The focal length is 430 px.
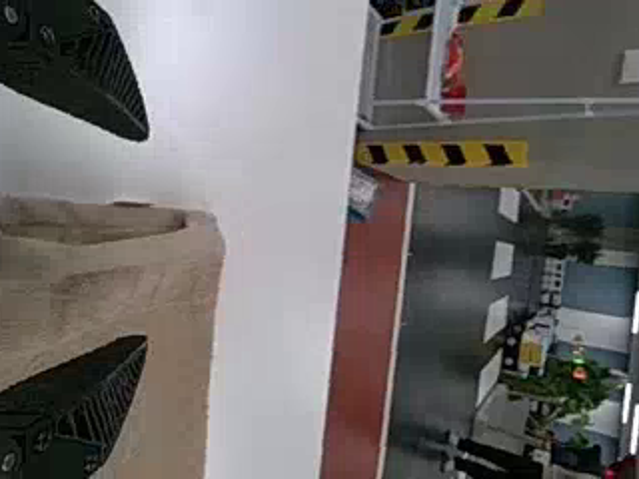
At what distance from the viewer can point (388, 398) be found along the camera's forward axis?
10.104ft

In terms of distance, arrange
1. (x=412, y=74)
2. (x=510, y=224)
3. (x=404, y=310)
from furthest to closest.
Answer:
(x=510, y=224)
(x=404, y=310)
(x=412, y=74)

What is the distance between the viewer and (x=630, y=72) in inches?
63.81

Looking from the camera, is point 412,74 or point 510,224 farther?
point 510,224

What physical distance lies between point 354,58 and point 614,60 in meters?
1.675

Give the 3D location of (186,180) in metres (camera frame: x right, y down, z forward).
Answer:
(-0.095, -0.042, 0.307)

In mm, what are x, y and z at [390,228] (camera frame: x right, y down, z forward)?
(455, -71, 2790)

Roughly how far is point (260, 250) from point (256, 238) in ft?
0.041

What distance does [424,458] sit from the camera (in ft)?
13.538

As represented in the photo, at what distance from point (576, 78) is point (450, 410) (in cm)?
410.8

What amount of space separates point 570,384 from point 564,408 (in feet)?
1.463

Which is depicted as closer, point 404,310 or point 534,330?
point 404,310

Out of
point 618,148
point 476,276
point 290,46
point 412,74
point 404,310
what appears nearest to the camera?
point 290,46

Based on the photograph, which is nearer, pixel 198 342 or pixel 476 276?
pixel 198 342

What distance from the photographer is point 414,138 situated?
203.7 cm

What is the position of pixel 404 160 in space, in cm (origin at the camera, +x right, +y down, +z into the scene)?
(41.3, -38.5, 211.2)

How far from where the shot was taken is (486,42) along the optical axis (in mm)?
1903

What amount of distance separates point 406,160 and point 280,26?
70.95 inches

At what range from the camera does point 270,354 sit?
0.405 meters

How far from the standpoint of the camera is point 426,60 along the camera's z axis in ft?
6.705

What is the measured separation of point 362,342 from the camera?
257.9cm

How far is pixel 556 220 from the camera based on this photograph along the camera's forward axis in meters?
12.934

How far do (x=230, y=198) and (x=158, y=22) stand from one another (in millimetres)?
131
